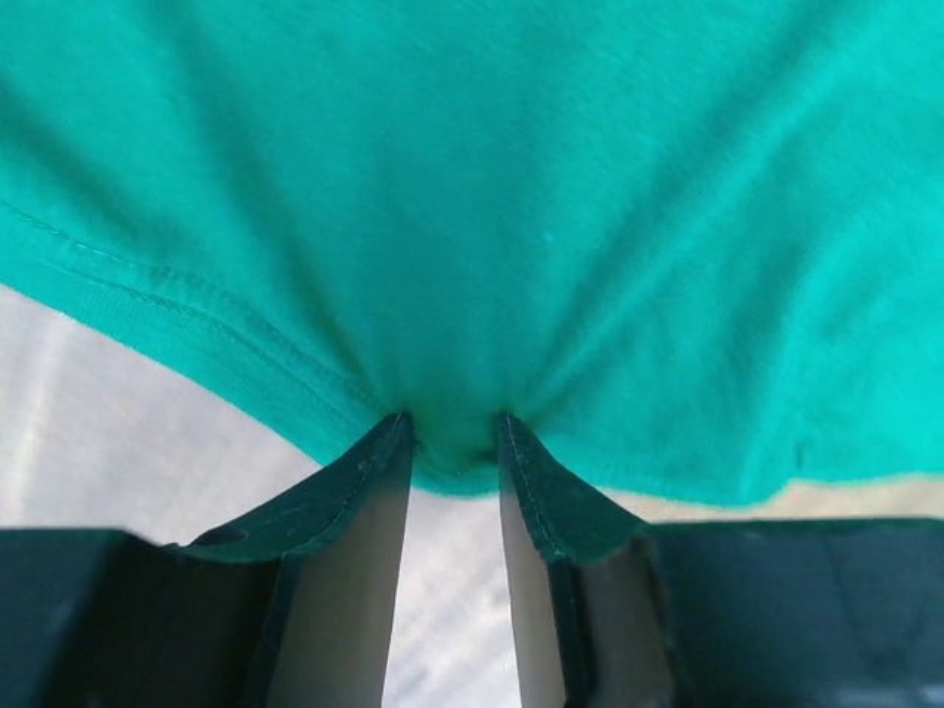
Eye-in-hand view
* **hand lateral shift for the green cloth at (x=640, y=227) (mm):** right by 41
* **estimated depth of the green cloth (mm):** 124
